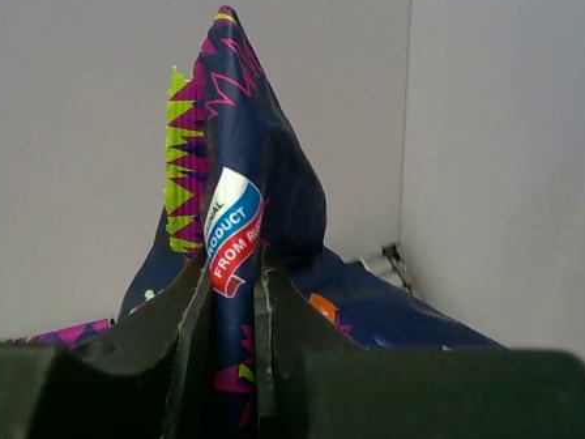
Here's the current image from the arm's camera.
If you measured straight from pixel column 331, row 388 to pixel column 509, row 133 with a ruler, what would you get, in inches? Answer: 16.3 inches.
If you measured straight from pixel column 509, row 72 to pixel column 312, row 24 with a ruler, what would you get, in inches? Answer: 7.1 inches.
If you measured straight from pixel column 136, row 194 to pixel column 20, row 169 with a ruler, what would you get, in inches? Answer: 4.5 inches.
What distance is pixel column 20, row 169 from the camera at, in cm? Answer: 47.0 centimetres.
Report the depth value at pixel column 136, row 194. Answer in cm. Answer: 52.7 centimetres.
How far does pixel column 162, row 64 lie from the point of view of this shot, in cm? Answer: 44.8 centimetres.
